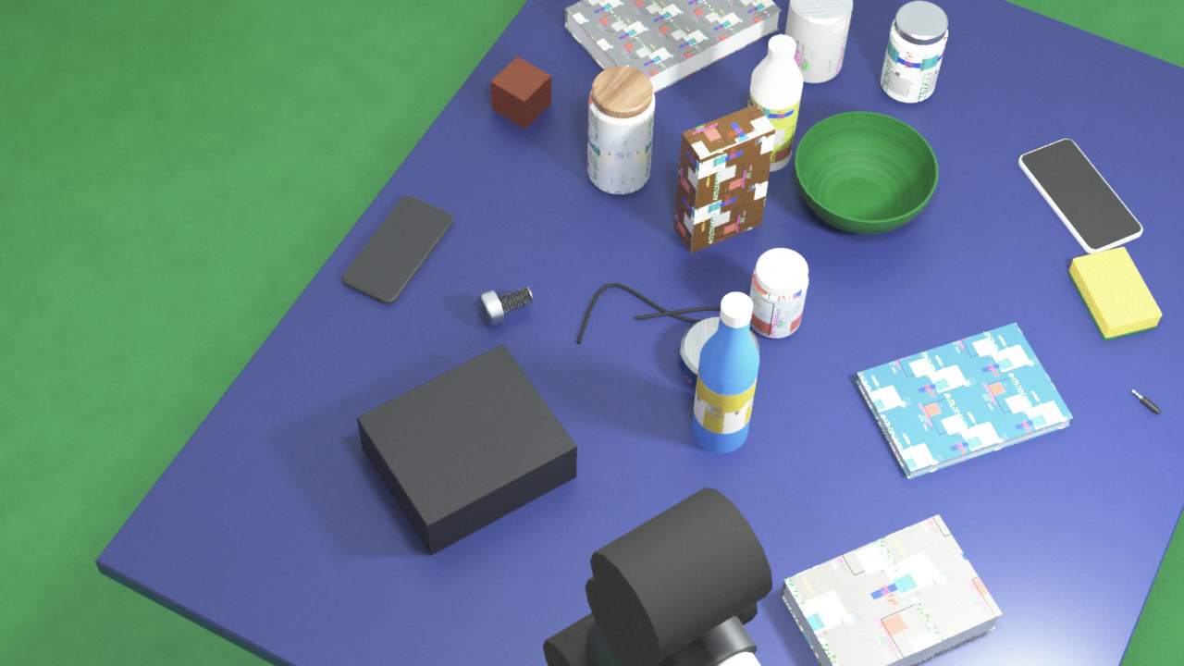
- What's the distance from my viewpoint to the box at (467, 448)?
(a) 3.8 ft
(b) 6.1 ft
- (b) 6.1 ft
- Is the jar at (621, 129) in excess of 3 ft from the lens?
(a) Yes
(b) No
- (a) Yes
- How far into the scene is the bolt at (502, 304), counting from the camera?
(a) 1.7 ft
(b) 4.2 ft
(c) 2.7 ft
(d) 6.6 ft
- (d) 6.6 ft
- Give me the direct distance from the jar at (621, 129) to the bolt at (502, 304).
(a) 0.8 ft
(b) 0.4 ft
- (a) 0.8 ft
- How far is the can at (819, 36) away from the box at (467, 448)?
(a) 2.2 ft
(b) 1.1 ft
(c) 4.5 ft
(d) 0.5 ft
- (a) 2.2 ft
- Check which of point (610, 576) and point (1019, 463) is farther from the camera.
(a) point (1019, 463)
(b) point (610, 576)
- (a) point (1019, 463)
